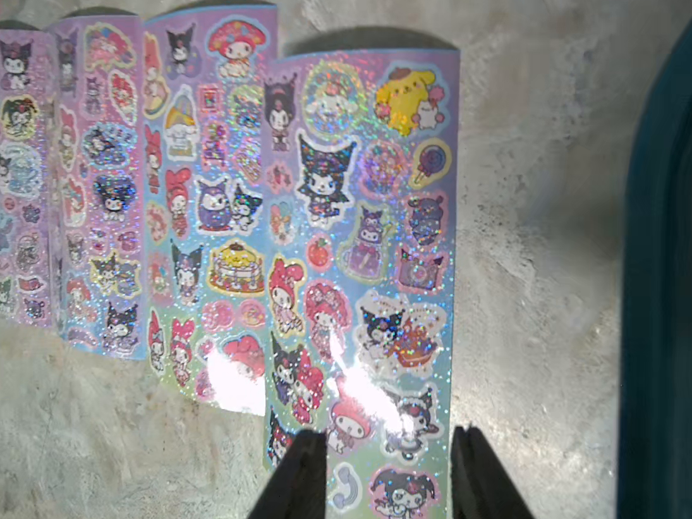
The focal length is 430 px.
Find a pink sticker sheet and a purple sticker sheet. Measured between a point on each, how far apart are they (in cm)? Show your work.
Pink sticker sheet: at (11, 54), depth ≈ 25.1 cm
Purple sticker sheet: at (100, 164), depth ≈ 22.6 cm
Gap across the image ≈ 9.4 cm
Depth gap = 25.1 - 22.6 = 2.5 cm
Total distance = √(gap across the image² + depth gap²) = √(9.4² + 2.5²) = 9.7 cm
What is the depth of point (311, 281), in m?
0.180
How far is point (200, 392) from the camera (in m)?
0.214
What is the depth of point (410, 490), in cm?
17.1
